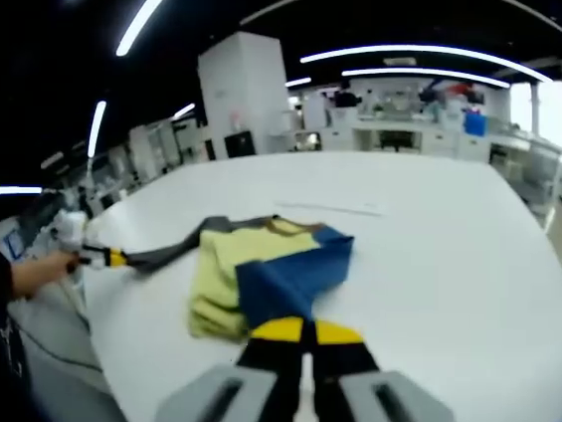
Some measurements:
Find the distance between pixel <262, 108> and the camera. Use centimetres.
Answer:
275
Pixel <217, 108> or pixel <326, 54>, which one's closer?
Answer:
pixel <217, 108>
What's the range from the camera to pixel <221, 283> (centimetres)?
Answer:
29
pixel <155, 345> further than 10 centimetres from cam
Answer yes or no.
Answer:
yes
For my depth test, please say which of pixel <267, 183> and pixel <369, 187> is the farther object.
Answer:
pixel <267, 183>
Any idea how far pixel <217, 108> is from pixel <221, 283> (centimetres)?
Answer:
319
